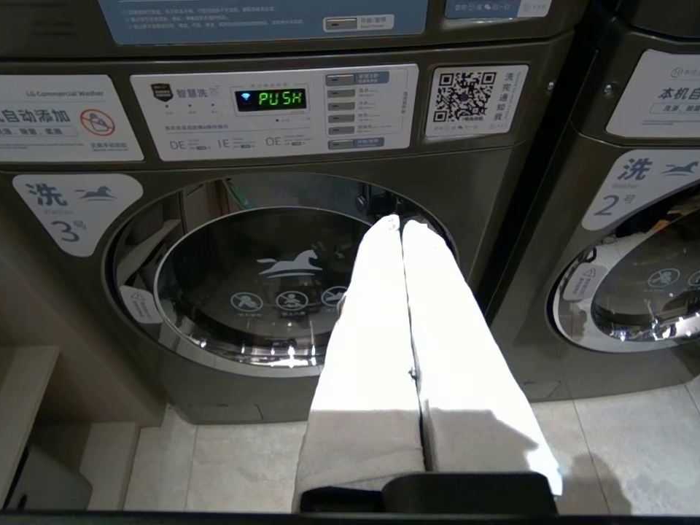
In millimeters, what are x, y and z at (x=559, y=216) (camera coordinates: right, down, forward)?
(311, -69, 707)

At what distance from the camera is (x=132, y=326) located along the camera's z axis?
0.83m

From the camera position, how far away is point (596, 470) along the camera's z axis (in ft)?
3.84

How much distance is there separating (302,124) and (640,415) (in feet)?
4.06

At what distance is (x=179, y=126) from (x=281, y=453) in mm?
929

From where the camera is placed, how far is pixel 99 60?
1.487 ft

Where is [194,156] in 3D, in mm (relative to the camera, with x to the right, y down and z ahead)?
(-174, -119, 542)

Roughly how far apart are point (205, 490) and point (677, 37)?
122.6 centimetres

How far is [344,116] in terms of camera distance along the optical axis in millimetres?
516

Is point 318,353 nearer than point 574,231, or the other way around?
point 574,231

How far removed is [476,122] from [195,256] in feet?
1.45

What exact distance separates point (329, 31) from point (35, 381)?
2.636 ft

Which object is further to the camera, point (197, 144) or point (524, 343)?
point (524, 343)

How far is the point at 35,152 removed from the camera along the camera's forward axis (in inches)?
21.01

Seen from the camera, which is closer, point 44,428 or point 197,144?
point 197,144

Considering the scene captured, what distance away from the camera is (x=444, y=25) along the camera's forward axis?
454 mm

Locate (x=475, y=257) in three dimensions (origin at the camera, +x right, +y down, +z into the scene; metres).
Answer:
(0.201, -0.009, 0.765)

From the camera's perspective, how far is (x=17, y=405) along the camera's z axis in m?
0.83

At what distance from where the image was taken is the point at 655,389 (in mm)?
1293

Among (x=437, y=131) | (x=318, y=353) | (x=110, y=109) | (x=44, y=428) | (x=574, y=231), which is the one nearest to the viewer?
(x=110, y=109)

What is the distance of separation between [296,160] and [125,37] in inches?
8.06

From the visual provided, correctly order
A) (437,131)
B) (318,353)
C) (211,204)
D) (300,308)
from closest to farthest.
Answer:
(437,131) < (211,204) < (300,308) < (318,353)

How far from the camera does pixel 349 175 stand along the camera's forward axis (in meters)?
0.59
